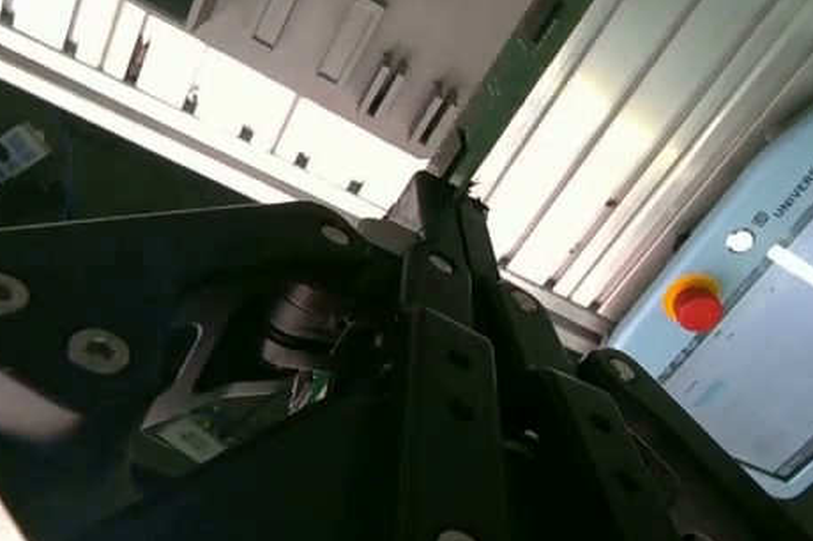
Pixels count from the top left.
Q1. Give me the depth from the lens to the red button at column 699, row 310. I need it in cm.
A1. It's 44.9 cm away.

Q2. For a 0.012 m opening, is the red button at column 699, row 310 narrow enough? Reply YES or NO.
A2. NO

